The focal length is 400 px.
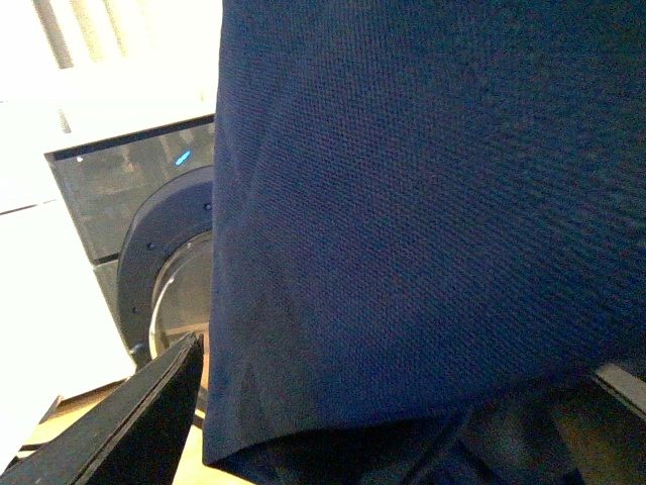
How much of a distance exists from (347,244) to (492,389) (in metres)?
0.034

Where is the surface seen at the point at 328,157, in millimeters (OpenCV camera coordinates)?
(1, -16, 73)

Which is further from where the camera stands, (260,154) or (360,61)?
(260,154)

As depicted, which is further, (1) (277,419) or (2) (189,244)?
(2) (189,244)

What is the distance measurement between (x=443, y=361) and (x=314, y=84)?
5.3 centimetres

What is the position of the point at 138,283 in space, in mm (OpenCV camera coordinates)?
(-268, 52, 581)

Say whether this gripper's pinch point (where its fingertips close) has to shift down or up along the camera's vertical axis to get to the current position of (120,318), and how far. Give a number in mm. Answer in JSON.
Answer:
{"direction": "down", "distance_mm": 84}

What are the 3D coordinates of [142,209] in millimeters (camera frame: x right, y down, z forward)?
(-252, -53, 559)

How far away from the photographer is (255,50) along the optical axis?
84 millimetres

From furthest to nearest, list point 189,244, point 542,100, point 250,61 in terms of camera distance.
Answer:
point 189,244 → point 250,61 → point 542,100

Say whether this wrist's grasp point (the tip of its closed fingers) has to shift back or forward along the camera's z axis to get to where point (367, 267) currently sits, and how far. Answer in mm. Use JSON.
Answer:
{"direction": "back", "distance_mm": 30}

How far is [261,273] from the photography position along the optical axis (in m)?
0.099

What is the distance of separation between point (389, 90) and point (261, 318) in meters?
0.065

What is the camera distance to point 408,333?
0.219 ft

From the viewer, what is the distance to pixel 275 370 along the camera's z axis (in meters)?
0.103

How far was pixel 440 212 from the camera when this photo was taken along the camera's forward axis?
62mm

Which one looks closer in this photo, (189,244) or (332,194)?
(332,194)

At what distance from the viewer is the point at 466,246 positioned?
61mm

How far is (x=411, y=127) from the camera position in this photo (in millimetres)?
64

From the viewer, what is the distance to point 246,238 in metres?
0.101

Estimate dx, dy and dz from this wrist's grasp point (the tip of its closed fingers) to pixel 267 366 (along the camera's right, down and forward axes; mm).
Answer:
(-23, 9, 6)

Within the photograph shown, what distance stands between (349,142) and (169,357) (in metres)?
0.058

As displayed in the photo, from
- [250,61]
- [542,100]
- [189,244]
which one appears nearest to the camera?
[542,100]

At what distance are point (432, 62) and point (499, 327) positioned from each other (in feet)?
0.137

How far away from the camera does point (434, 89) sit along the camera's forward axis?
61 millimetres

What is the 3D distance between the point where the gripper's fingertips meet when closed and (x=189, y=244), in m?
0.510
